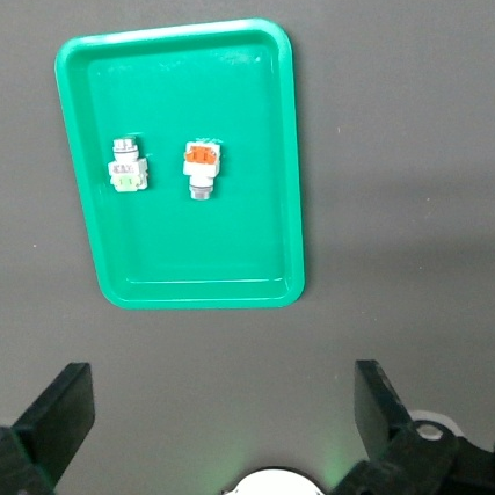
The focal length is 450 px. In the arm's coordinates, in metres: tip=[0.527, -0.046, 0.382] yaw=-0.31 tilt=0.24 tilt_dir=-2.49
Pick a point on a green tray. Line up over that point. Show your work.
Green tray: pixel (169, 88)
Spot straight below the gripper: (288, 186)
Gap right in the image ~ -0.138 m
Gap up in the image ~ 0.109 m
Image right, in the arm's axes = (cos(yaw), sin(yaw)) = (cos(-0.31), sin(-0.31)) = (0.952, -0.305)
Image up, in the arm's axes = (-sin(yaw), cos(yaw)) = (0.305, 0.952)
Move = gap right * image right + gap up * image up = -0.138 * (0.952, -0.305) + 0.109 * (0.305, 0.952) = (-0.098, 0.146) m
Goal = tip + move = (0.527, -0.046) + (-0.098, 0.146) = (0.429, 0.100) m
Length of the move = sqrt((-0.098)**2 + 0.146**2) = 0.176 m
Lined up before moving (within 0.02 m)? 0.176 >= 0.02, so no
